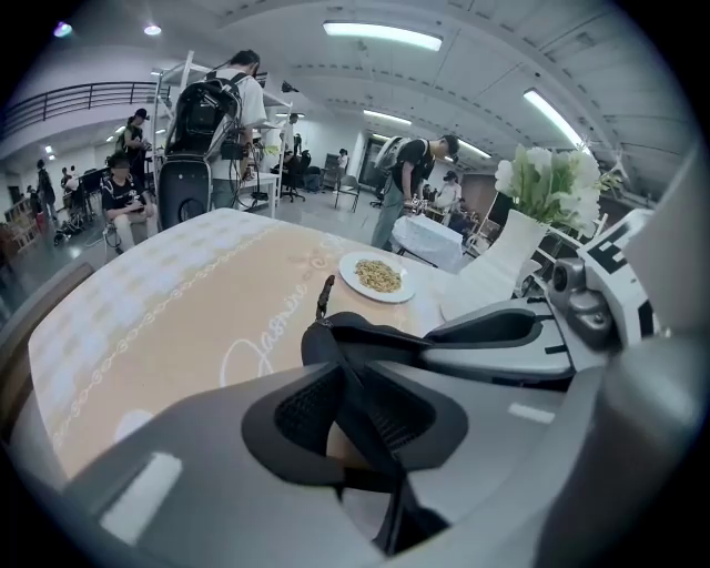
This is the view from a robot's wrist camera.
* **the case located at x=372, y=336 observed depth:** 12.6cm
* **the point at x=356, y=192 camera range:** 381.7cm
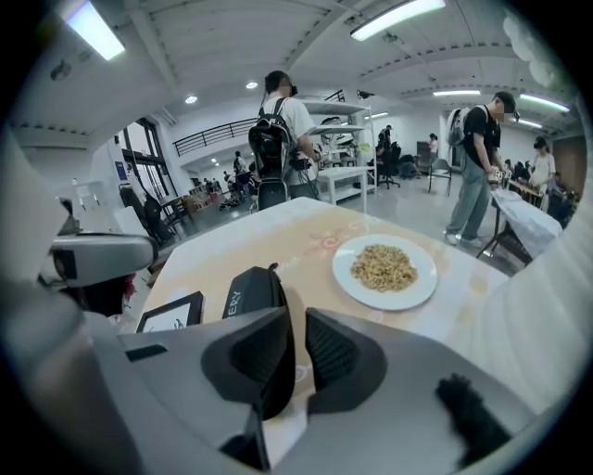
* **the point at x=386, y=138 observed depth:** 272.5cm
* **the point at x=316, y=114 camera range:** 213.0cm
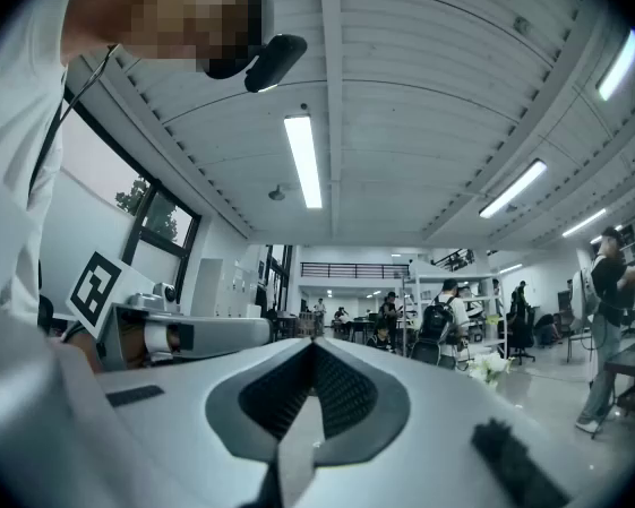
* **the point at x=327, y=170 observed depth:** 187.5cm
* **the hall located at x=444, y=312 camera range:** 137.4cm
